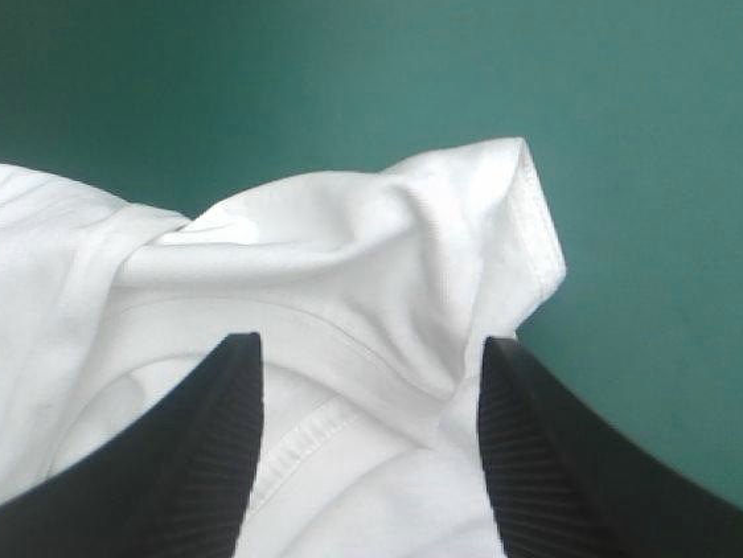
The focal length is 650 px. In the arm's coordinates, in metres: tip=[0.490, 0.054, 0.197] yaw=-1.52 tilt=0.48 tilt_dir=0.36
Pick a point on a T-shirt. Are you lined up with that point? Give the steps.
T-shirt: at (340, 255)
Where the gripper would land: (409, 334)
Gap right in the image ≈ -0.022 m
Gap up in the image ≈ 0.025 m
Image right, in the arm's axes = (cos(yaw), sin(yaw)) = (cos(-1.52), sin(-1.52)) = (0.051, -0.999)
Image up, in the arm's axes = (-sin(yaw), cos(yaw)) = (0.999, 0.051)
Move = gap right · image right + gap up · image up = -0.022 · (0.051, -0.999) + 0.025 · (0.999, 0.051) = (0.024, 0.023) m
New position = tip + move = (0.490, 0.054) + (0.024, 0.023) = (0.514, 0.077) m
Distance to move = √(0.024² + 0.023²) = 0.033 m
Lined up (within 0.02 m)? 0.033 ≥ 0.02, so no
